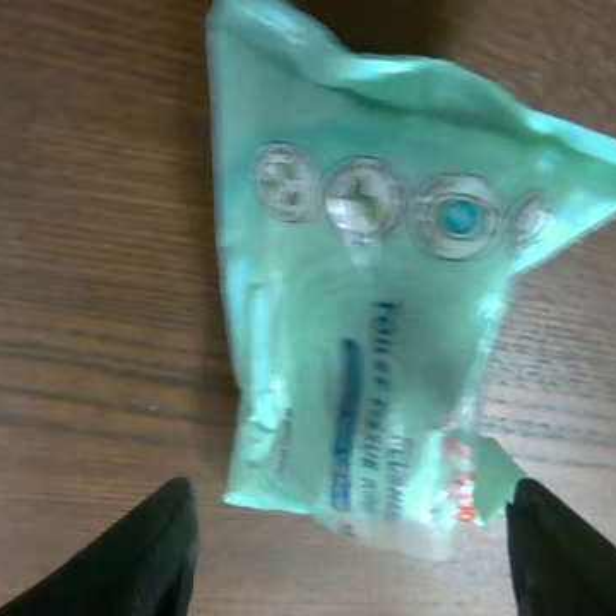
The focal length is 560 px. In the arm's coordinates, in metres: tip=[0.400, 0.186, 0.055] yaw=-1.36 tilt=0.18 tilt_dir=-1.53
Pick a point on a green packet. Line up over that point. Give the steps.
Green packet: at (385, 308)
Where the gripper would land: (332, 453)
Error right in the image ≈ 0.010 m
Error up in the image ≈ 0.029 m
Image right, in the arm's axes = (cos(yaw), sin(yaw)) = (cos(-1.36), sin(-1.36)) = (0.209, -0.978)
Image up, in the arm's axes = (-sin(yaw), cos(yaw)) = (0.978, 0.209)
Move = error right × image right + error up × image up = 0.010 × (0.209, -0.978) + 0.029 × (0.978, 0.209) = (0.030, -0.004) m
Target = tip + move = (0.400, 0.186) + (0.030, -0.004) = (0.430, 0.182) m
Distance to move = √(0.030² + (-0.004)²) = 0.030 m
Already lined up (within 0.02 m)? 0.030 ≥ 0.02, so no
